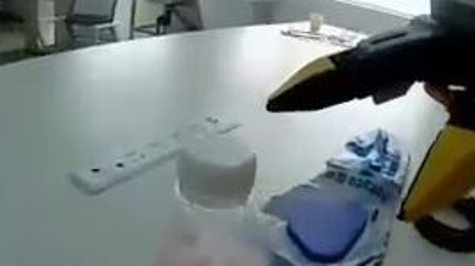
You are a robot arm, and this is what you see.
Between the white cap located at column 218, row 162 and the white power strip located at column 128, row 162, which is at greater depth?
The white power strip is deeper.
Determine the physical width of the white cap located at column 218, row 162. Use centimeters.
Approximately 3.1 cm.
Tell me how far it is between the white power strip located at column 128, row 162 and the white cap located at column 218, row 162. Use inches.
Somewhere around 14.0 in.
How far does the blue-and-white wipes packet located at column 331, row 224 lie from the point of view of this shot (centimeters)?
38.9 cm from the camera.
